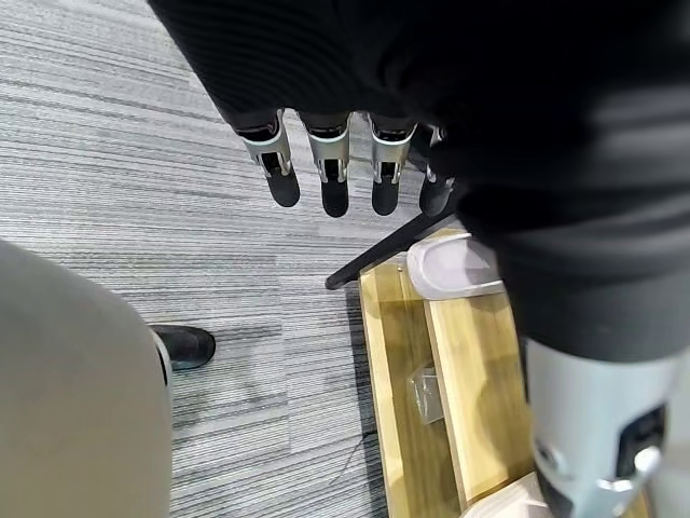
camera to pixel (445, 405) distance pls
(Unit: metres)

0.432

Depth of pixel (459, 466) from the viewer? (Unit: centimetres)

40.8

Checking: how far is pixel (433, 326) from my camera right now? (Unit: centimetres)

44.3

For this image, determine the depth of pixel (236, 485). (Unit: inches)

21.6

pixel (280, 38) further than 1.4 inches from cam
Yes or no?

Yes.

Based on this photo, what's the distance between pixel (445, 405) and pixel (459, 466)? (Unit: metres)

0.070

